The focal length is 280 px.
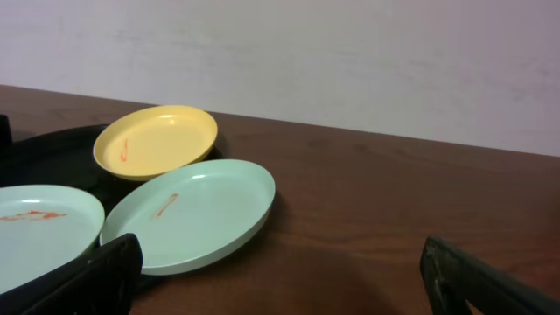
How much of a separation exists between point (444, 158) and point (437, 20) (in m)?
0.234

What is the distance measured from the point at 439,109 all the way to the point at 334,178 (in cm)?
26.6

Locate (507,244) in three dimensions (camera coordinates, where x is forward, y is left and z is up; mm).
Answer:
(339, -278, -106)

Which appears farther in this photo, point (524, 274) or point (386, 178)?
point (386, 178)

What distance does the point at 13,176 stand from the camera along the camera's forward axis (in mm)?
382

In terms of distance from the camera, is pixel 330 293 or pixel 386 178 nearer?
pixel 330 293

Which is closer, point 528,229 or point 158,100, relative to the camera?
point 528,229

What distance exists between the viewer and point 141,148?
0.434 m

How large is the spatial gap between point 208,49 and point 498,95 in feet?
1.755

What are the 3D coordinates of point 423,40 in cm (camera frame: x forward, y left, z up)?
(47.8, -24.7, 19.6)

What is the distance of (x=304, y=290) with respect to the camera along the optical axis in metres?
0.269

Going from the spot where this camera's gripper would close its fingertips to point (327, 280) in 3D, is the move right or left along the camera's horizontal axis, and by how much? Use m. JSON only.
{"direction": "right", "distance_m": 0.050}

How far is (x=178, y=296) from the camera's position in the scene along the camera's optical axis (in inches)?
10.07

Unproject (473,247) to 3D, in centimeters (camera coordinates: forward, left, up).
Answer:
(33.1, -23.1, -10.7)

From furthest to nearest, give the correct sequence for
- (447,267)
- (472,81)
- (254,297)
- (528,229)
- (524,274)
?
(472,81) > (528,229) > (524,274) > (254,297) > (447,267)

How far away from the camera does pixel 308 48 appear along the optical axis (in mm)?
512

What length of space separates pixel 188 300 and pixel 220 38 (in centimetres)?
44.5

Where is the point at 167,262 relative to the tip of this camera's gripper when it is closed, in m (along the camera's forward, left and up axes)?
(0.165, 0.101, -0.063)

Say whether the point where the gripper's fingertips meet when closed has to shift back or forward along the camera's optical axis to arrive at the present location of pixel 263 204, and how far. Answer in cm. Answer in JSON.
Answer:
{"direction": "forward", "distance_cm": 19.5}

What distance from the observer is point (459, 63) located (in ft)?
1.593

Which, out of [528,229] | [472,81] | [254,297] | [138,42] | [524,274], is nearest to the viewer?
[254,297]

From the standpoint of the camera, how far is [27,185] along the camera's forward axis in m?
0.337

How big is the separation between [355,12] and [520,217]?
392mm

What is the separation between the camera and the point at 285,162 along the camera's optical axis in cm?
45.8

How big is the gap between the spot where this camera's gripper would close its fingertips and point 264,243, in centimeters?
22.9

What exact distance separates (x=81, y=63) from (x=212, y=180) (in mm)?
461

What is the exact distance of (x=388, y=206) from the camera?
38.3 centimetres
